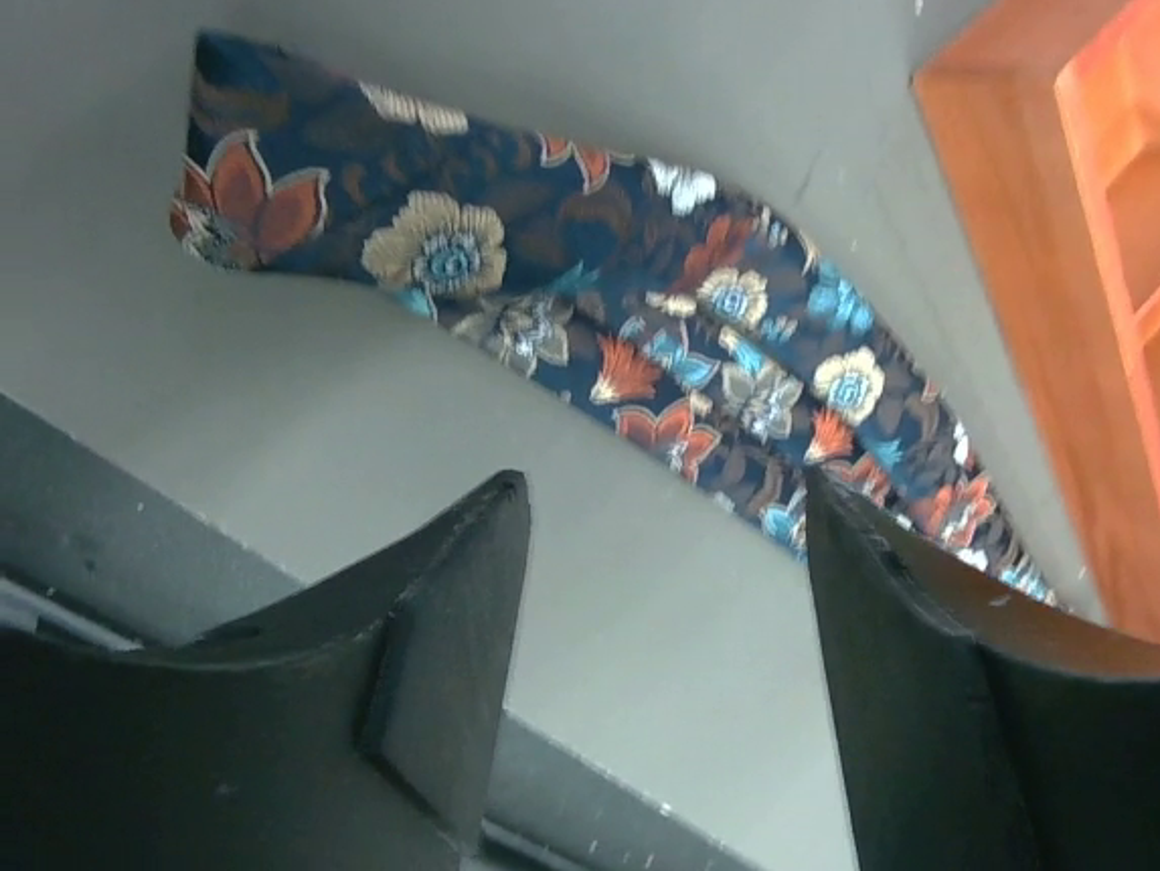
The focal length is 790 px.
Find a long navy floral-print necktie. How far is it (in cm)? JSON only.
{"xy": [640, 288], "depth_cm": 19.3}
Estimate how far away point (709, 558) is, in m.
0.248
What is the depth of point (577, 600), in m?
0.227
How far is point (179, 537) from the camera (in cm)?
17.1
